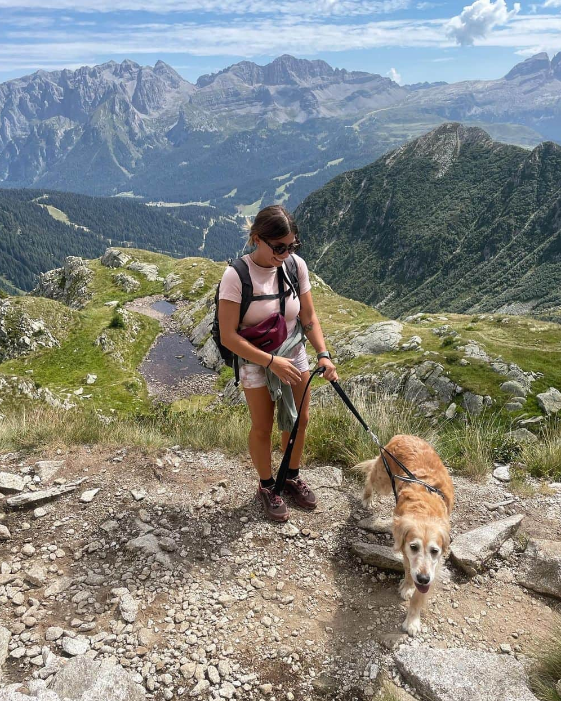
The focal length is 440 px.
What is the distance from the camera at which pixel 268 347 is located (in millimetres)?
4664

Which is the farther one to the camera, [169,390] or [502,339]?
[169,390]

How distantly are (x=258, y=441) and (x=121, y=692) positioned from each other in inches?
102

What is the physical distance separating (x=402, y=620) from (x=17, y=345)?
38172 millimetres

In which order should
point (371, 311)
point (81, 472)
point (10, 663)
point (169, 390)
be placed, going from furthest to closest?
1. point (371, 311)
2. point (169, 390)
3. point (81, 472)
4. point (10, 663)

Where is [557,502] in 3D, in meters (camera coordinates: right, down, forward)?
(3.72, 2.04, 5.85)

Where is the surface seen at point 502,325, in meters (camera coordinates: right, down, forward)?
(12.62, -1.41, 24.69)

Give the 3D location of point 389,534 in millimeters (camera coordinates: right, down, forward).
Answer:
(1357, 2290, 5462)

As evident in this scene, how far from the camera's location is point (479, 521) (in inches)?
223

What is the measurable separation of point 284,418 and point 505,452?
167 inches

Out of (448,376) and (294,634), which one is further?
(448,376)

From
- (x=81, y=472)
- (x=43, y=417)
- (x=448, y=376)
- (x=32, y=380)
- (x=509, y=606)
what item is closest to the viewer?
(x=509, y=606)

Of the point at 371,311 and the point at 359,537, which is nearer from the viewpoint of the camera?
the point at 359,537

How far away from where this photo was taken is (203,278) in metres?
50.7

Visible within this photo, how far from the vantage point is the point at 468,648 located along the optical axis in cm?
384

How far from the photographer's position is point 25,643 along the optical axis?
12.5 feet

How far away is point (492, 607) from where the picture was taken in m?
4.39

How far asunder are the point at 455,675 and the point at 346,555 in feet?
5.90

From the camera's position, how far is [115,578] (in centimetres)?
463

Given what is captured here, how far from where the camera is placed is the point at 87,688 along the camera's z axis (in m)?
3.22

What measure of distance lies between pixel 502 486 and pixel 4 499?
6.75 metres

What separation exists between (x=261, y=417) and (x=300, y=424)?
0.59m

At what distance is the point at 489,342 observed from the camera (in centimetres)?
1799
